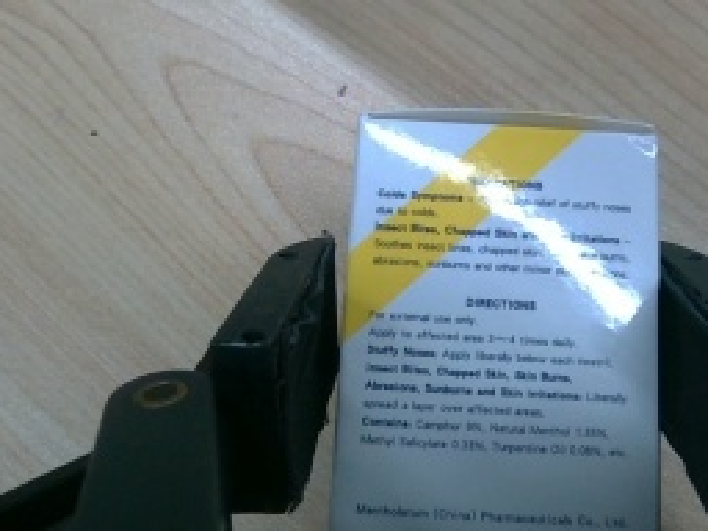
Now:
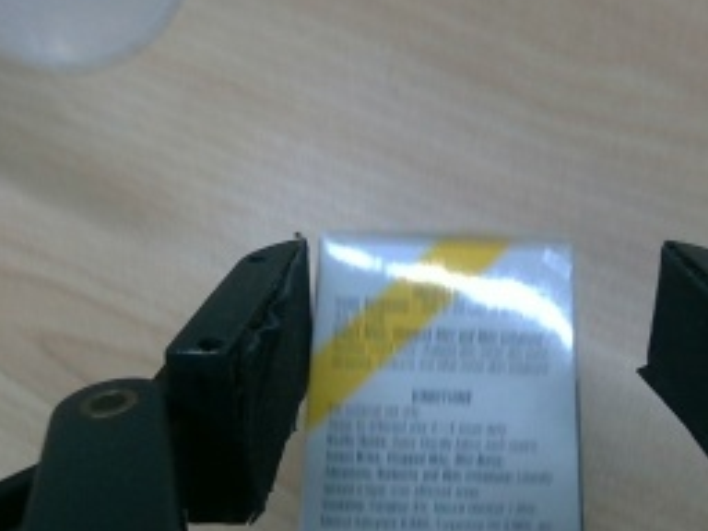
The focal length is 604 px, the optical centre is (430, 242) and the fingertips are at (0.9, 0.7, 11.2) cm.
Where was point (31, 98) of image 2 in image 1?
out of view
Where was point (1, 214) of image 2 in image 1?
[356, 98]
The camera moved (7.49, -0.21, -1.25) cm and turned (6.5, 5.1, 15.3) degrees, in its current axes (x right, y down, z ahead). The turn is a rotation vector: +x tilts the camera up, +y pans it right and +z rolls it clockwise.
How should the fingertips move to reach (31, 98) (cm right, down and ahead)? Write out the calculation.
Match in image 1: out of view, so can't triangulate
Depth by eye ≈ 16.0 cm
Right of the camera ≈ -10.7 cm
Down from the camera ≈ -3.9 cm
From the fingertips = (right, down, depth) − fingertips = (-10.7, -3.9, 16.0) − (0.9, 0.7, 11.2) = (-11.6, -4.6, 4.8) cm
Between the fingers? no
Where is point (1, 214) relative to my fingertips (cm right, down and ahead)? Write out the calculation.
Match in image 1: (356, 98)
Lens distortion: small
Corrected for the turn = (356, 98) rotated by (-6.5, -5.1, -15.3) degrees = (277, 198)
Parallax in x = 277 − 1 = 276 px
Pixels from centre = 277 − 430 = -153 px
Depth = (focal length × move right − pixels from centre × move ahead) ÷ parallax = (604 × 7.49 − (-153) × (-1.25)) ÷ 276 = (4523.96 − 191.25) ÷ 276 = 4332.71 ÷ 276 = 15.7 cm
Right of the camera ≈ -11.3 cm
Down from the camera ≈ -0.7 cm
From the fingertips = (right, down, depth) − fingertips = (-11.3, -0.7, 15.7) − (0.9, 0.7, 11.2) = (-12.2, -1.4, 4.5) cm
Between the fingers? no
